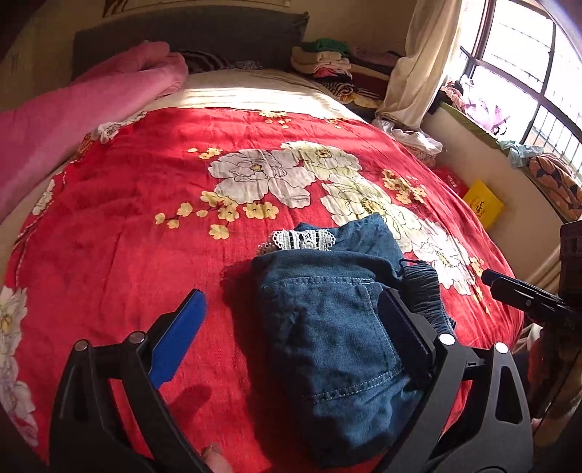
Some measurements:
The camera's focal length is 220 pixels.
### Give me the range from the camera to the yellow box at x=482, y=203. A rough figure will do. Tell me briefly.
I'd say 1053 millimeters.

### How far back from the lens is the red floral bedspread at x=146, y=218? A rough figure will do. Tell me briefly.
Close to 228 millimeters.

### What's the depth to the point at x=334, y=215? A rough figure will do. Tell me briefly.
About 300 millimeters.

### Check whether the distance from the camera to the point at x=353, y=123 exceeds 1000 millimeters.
No.

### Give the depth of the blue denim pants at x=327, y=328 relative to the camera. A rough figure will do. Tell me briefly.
It's about 149 millimeters away.

